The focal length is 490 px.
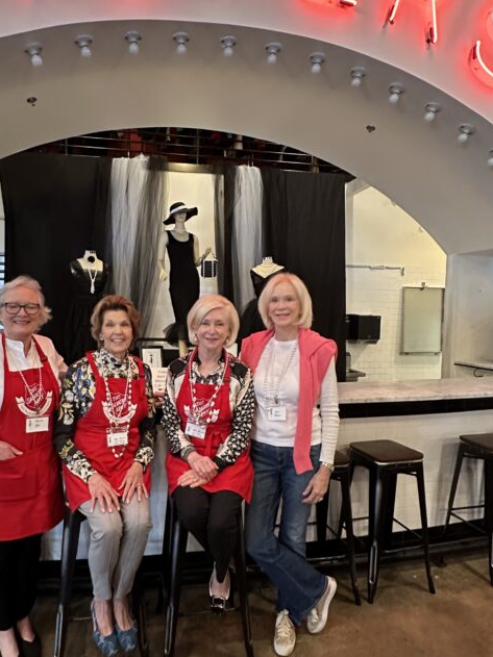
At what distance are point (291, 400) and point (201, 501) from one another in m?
0.52

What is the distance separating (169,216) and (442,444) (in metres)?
2.89

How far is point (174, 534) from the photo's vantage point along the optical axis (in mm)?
1842

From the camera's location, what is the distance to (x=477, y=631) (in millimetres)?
2171

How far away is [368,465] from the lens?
2.37 meters

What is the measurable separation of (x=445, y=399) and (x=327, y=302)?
2.70m

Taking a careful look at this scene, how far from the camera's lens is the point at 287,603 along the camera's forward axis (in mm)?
1995

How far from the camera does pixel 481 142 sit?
123 inches

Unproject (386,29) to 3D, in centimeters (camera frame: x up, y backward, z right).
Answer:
(149, -255, 68)

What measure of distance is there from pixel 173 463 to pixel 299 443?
494 mm

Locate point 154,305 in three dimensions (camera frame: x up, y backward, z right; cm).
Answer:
(22, -472, -92)

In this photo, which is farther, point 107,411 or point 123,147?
point 123,147

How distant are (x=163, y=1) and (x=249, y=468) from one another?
6.87ft

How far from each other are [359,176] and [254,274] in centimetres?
121

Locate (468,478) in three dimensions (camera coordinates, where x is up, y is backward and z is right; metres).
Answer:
(-0.90, -3.01, 1.30)

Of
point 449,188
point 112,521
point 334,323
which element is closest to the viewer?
point 112,521

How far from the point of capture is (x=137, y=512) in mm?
1696

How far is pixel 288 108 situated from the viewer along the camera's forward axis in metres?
2.99

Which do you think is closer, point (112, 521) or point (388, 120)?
point (112, 521)

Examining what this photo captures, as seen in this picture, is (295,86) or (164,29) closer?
(164,29)

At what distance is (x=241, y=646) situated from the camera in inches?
76.6

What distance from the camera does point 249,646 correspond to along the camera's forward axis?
5.97 ft

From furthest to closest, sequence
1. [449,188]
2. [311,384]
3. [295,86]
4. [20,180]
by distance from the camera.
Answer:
1. [20,180]
2. [449,188]
3. [295,86]
4. [311,384]
